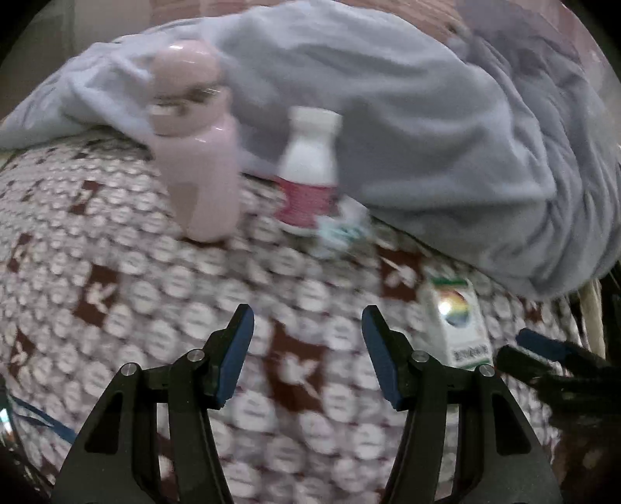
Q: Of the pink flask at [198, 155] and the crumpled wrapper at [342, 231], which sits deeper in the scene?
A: crumpled wrapper
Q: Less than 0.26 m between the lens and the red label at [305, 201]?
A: Yes.
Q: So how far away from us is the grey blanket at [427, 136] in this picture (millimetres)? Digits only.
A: 164
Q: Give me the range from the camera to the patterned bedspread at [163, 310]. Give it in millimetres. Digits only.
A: 162
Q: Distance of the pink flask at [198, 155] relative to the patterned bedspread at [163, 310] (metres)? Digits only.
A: 0.121
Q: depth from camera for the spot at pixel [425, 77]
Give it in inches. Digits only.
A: 5.7
